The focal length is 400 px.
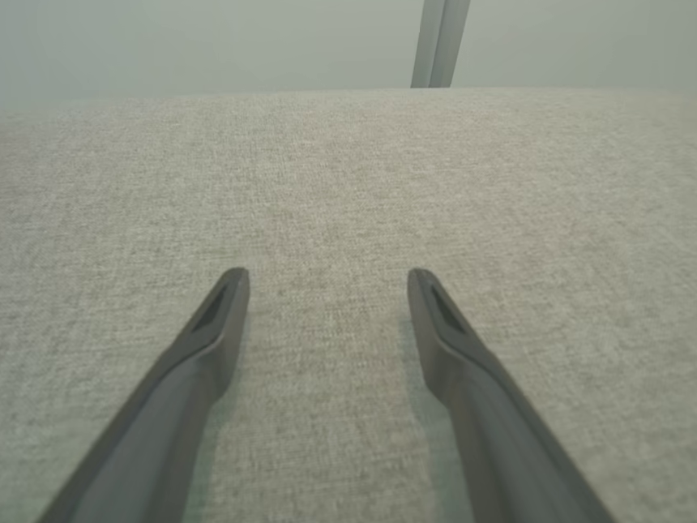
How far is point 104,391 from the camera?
8.9 centimetres

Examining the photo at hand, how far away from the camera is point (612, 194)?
0.553 feet

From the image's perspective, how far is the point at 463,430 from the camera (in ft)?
0.235

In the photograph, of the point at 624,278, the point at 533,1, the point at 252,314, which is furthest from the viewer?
the point at 533,1

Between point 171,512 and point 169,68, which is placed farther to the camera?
point 169,68

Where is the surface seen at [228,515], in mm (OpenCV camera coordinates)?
(-23, 50, 74)

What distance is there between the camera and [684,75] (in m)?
0.713

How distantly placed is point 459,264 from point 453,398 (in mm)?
60

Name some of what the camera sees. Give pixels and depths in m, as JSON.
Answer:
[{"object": "bare pale wall", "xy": [121, 29], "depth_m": 0.472}]

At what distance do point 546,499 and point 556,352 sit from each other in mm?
61

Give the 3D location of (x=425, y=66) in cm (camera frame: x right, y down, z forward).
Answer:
(11.6, -29.5, 60.3)

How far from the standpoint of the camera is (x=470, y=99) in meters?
0.253

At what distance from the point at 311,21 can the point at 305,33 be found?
0.017 metres

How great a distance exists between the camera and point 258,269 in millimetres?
122

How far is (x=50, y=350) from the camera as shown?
9.5 centimetres

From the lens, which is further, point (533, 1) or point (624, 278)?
point (533, 1)

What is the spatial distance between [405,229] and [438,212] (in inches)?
0.72

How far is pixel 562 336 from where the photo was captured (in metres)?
0.112
